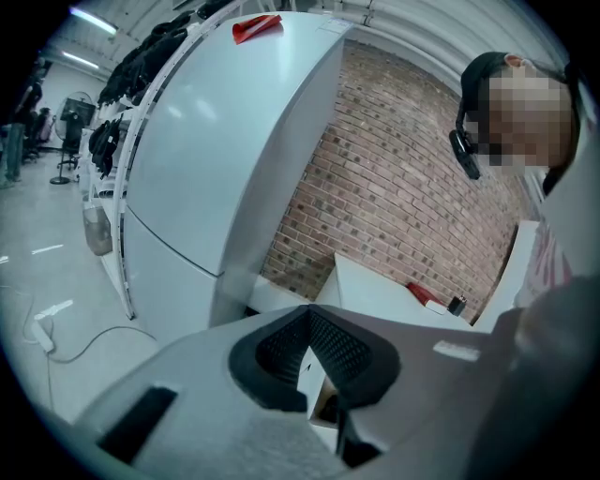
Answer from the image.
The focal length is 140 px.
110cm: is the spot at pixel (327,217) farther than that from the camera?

No.

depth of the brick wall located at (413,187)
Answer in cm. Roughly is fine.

75cm.

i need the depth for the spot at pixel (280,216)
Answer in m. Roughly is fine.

0.75m.

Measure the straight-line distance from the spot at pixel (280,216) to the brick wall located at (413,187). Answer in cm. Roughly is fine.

85cm.

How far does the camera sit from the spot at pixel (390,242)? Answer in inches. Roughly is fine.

32in.

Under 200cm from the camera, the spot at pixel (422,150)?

Yes.

